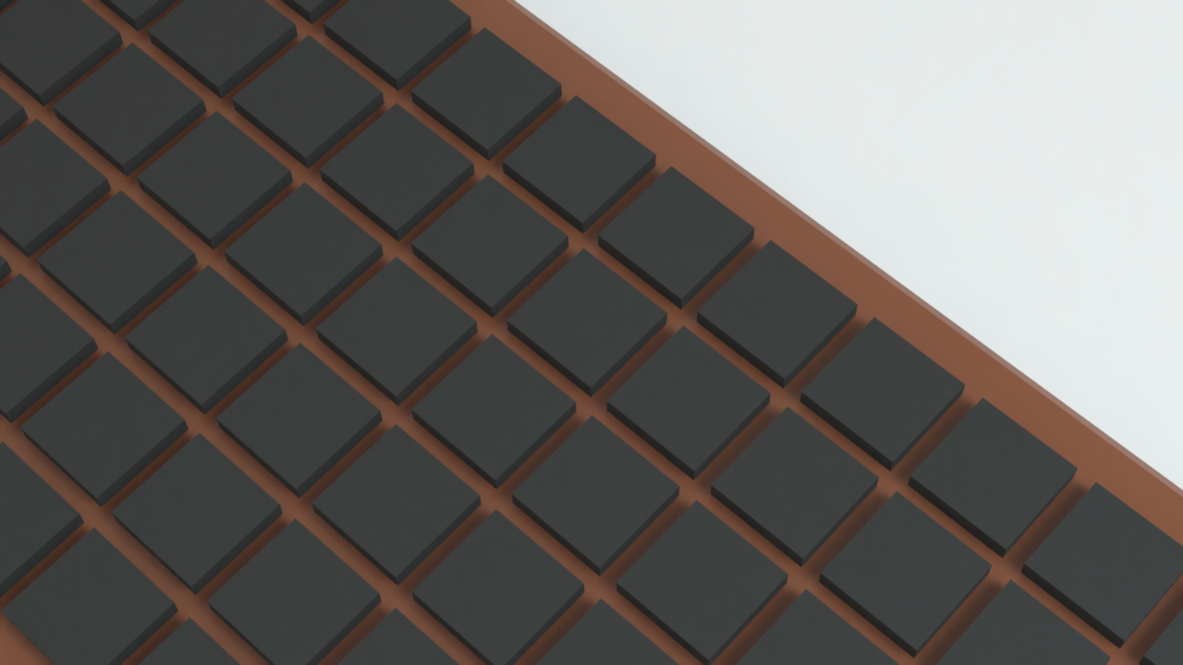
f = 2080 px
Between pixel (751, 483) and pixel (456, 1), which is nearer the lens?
pixel (751, 483)
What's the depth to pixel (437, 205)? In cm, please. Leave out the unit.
30.5
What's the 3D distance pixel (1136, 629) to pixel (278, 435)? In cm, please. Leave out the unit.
11.7
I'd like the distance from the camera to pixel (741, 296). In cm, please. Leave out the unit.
29.3
